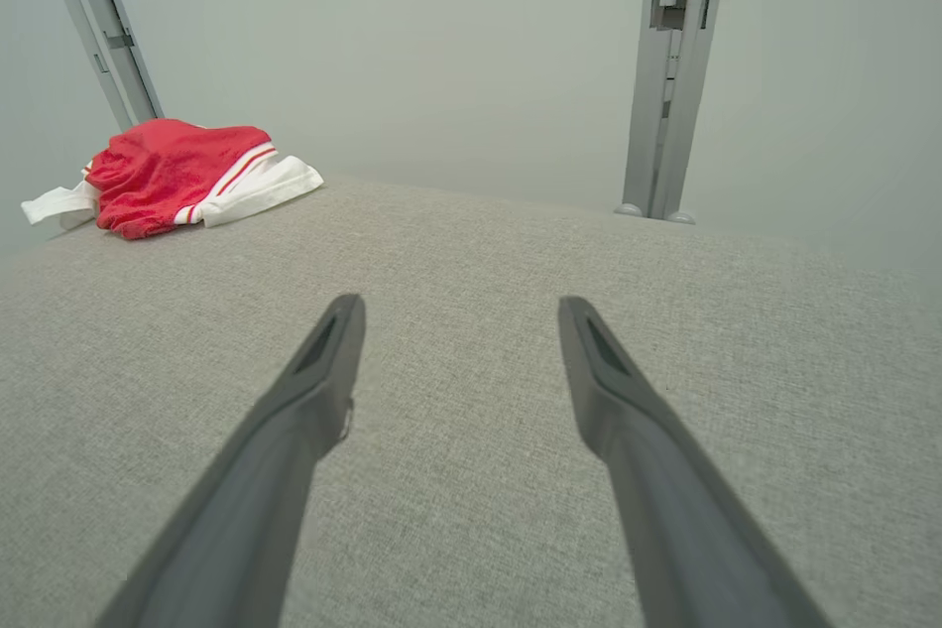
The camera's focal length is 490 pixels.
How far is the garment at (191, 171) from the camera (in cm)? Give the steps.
Actual span ≈ 24.5 cm
Endpoints: (40, 197), (279, 156)
Span in the image = √((279 - 40)² + (197 - 156)²) = 242 px
Depth = focal length · actual span / span in the image = 490 · 24.5 / 242 = 49.6 cm
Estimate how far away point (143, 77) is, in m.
1.02
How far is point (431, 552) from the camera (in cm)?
18.3
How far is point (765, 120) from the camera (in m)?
0.56
